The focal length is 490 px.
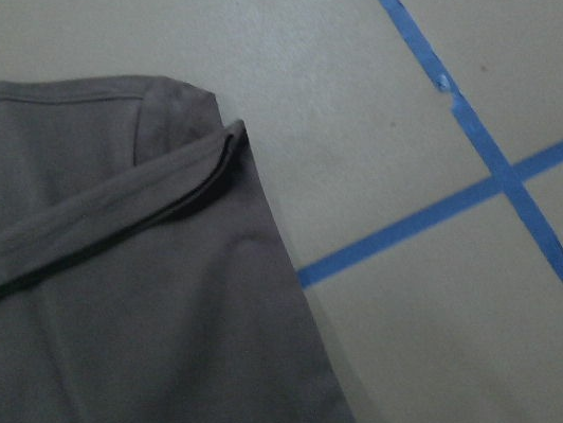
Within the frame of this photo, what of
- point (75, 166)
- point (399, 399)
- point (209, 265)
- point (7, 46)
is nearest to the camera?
point (399, 399)

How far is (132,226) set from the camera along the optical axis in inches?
9.93

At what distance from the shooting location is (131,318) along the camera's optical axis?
24.0 centimetres

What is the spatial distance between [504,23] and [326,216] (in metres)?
0.141

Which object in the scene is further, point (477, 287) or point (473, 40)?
point (473, 40)

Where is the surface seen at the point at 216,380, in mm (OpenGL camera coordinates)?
(-31, -80, -230)

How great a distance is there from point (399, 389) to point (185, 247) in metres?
0.124

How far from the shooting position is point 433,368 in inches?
8.88

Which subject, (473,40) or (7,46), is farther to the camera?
(7,46)

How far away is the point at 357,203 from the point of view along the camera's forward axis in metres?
0.249

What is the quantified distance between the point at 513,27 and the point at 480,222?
10.9 centimetres

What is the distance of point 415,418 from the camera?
22.1 centimetres

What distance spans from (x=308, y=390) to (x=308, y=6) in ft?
0.680

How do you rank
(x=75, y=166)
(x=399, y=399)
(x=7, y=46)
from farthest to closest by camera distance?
(x=7, y=46), (x=75, y=166), (x=399, y=399)

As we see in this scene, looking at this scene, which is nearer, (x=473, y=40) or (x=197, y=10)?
(x=473, y=40)

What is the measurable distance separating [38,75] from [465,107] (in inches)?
9.61

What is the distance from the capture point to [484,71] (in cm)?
26.1

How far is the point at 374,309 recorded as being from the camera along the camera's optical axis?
235 millimetres

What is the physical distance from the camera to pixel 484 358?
224 millimetres

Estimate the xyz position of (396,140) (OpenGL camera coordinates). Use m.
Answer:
(0.059, 0.036, -0.256)

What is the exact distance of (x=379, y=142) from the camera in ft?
0.841

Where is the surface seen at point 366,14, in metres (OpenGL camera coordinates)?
(0.047, 0.109, -0.277)

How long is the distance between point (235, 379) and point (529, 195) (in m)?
0.167
